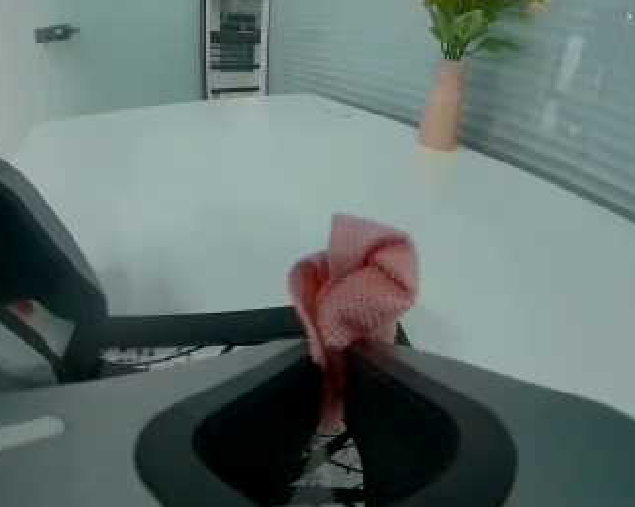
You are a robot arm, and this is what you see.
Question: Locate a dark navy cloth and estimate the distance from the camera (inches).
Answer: I don't see the dark navy cloth anywhere in the frame.

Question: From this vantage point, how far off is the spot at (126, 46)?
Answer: 46.6 inches.

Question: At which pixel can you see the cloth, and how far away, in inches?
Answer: (357, 284), 4.4 inches

